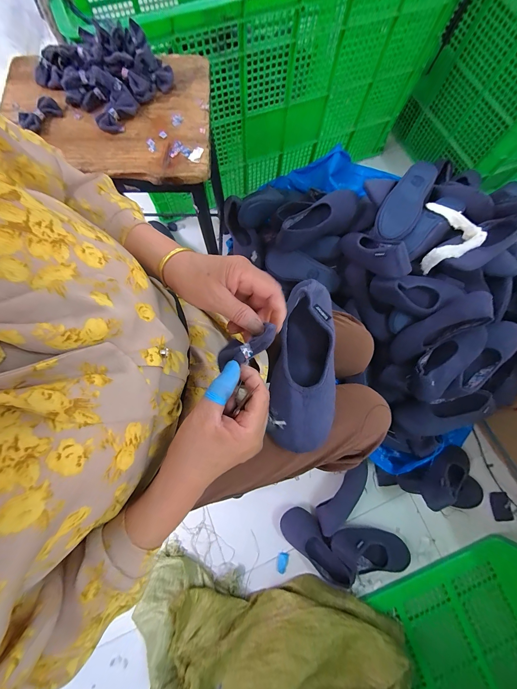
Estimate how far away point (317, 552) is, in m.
0.701
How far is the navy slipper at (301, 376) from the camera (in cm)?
38.1
